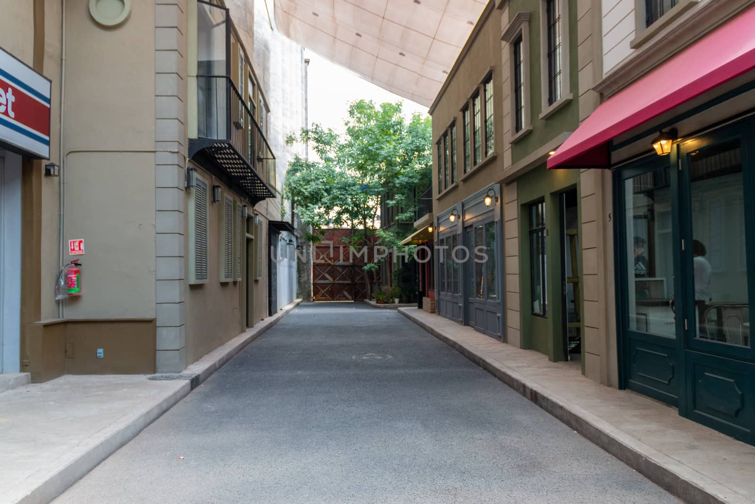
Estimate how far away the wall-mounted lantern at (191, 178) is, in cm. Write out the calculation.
Edges: (191, 167), (190, 189)
True size ≈ 33.3 cm
Apparent size = √((191 − 190)² + (189 − 167)²) = 22 px
Focal length ≈ 610 px
Distance = focal length × true size / apparent size = 610 × 33.3 / 22 = 923.3 cm
